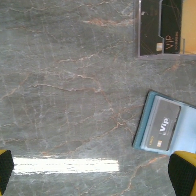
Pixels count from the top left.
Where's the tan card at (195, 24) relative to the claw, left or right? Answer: From what I can see, right.
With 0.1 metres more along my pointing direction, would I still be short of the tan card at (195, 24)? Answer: Yep
